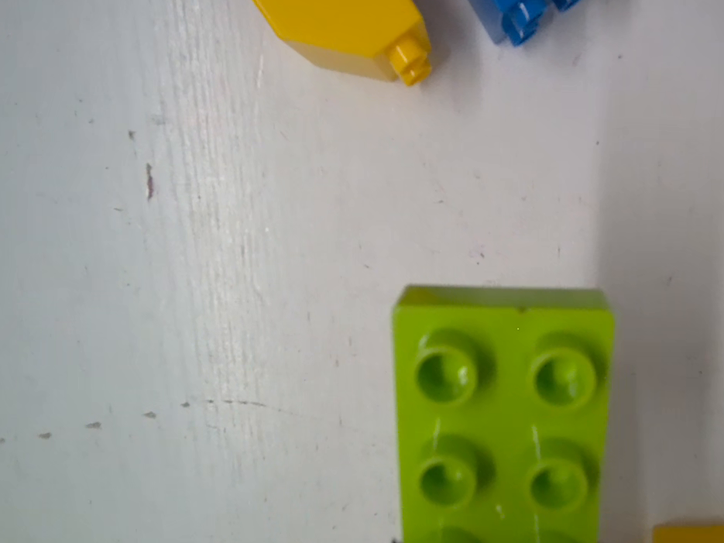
Input: Do you think point <282, 485> or the lime lego brick at <504, 446> is closer to the camera?
Output: the lime lego brick at <504, 446>
Input: Tell me: point <500, 317> or point <547, 263>, which is nearer the camera?
Output: point <500, 317>
Input: If you measured straight from point <500, 317> to the lime lego brick at <504, 446> with a ruler, what would you get? Report lengths in metres.
Output: 0.020 m
Input: am i right that point <214, 492> is further from camera than point <507, 46>
Output: yes
